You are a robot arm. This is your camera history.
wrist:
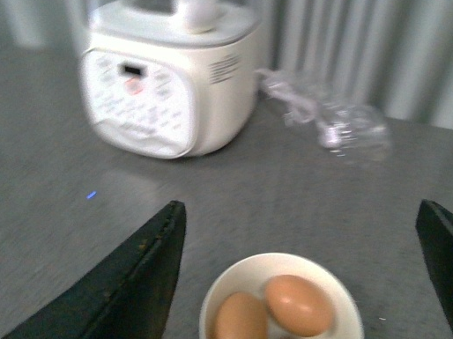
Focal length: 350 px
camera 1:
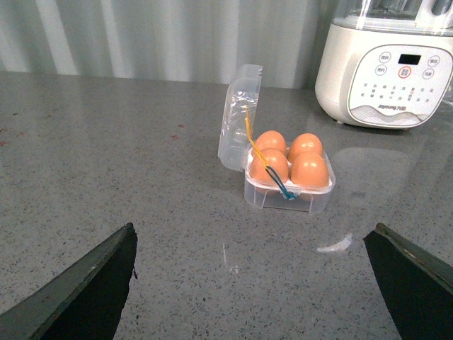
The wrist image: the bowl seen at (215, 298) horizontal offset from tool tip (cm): left 5
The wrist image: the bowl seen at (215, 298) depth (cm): 27
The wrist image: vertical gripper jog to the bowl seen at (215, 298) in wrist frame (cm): down 18
